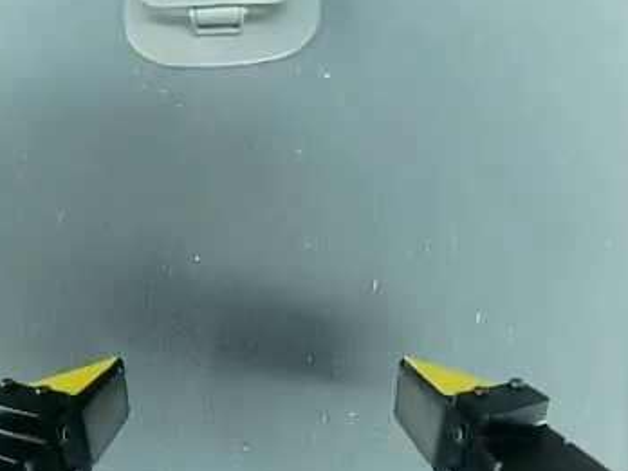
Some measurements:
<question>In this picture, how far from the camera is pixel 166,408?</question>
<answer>120 millimeters.</answer>
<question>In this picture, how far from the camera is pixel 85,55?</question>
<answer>125 millimeters.</answer>
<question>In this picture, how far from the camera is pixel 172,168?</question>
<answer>128 millimeters.</answer>
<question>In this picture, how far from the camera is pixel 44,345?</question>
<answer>113 millimeters.</answer>
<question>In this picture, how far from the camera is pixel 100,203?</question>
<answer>122 millimeters.</answer>
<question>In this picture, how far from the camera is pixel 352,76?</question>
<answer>143 millimeters.</answer>
